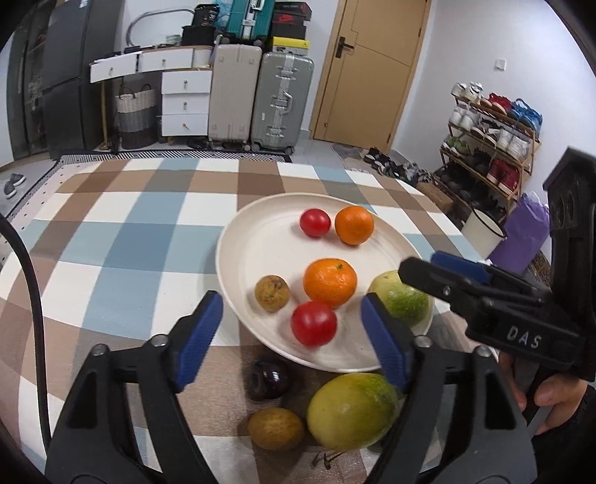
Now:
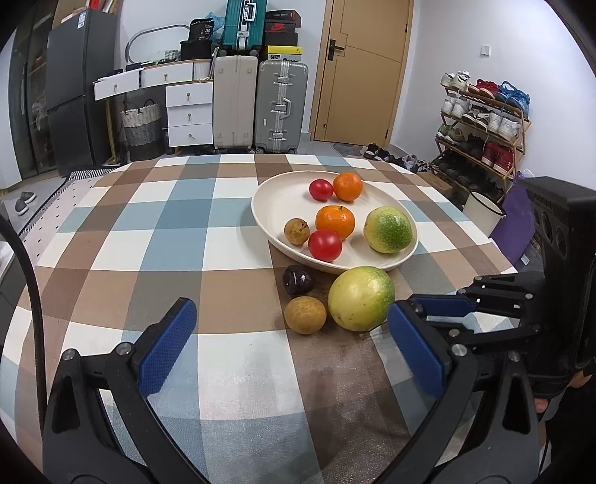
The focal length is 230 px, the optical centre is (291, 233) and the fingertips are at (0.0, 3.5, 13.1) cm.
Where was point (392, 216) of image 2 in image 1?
[406, 293]
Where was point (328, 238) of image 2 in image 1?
[318, 317]
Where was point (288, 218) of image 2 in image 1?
[261, 274]
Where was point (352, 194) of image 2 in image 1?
[358, 237]
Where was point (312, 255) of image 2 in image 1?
[294, 337]
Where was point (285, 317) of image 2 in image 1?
[249, 430]
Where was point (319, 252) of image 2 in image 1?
[303, 336]
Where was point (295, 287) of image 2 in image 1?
[266, 388]
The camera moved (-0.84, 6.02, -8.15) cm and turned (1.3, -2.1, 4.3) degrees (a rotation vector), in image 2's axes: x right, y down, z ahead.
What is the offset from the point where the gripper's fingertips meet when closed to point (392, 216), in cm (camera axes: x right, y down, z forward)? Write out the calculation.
In image 1: (406, 293)
Lens distortion: significant, but it mostly cancels in the depth
Without the rotation = (406, 293) rotated by (-1.3, 2.1, -4.3) degrees = (422, 290)
Disparity in y = 290 - 216 = 74 px
Pixels from centre = 290 - 233 = 57 px
Depth = (focal length * move down - pixels from centre * move ahead) / disparity = (230 * 6.02 - 57 * (-8.15)) / 74 = (1384.6 - (-464.55)) / 74 = 1849.15 / 74 = 25.0 cm
Right of the camera ≈ 11.8 cm
Down from the camera ≈ -2.0 cm
From the fingertips = (right, down, depth) - fingertips = (11.8, -2.0, 25.0) - (0.0, 3.5, 13.1) = (11.8, -5.5, 11.9) cm
If I closed now, would that point be between the fingertips? no
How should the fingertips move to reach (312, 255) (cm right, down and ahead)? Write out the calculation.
In image 1: (294, 337)
Lens distortion: small
Without the rotation = (294, 337) rotated by (-1.3, 2.1, -4.3) degrees = (311, 343)
Disparity in y = 343 - 255 = 88 px
Pixels from centre = 343 - 233 = 110 px
Depth = (focal length * move down - pixels from centre * move ahead) / disparity = (230 * 6.02 - 110 * (-8.15)) / 88 = (1384.6 - (-896.5)) / 88 = 2281.1 / 88 = 25.9 cm
Right of the camera = (x - centre x) * depth / focal length = (312 - 291) * 25.9 / 230 = 2.4 cm
Down from the camera = (y - centre y) * depth / focal length = (255 - 233) * 25.9 / 230 = 2.5 cm
From the fingertips = (right, down, depth) - fingertips = (2.4, 2.5, 25.9) - (0.0, 3.5, 13.1) = (2.4, -1.0, 12.8) cm
If I closed now, would that point be between the fingertips? no
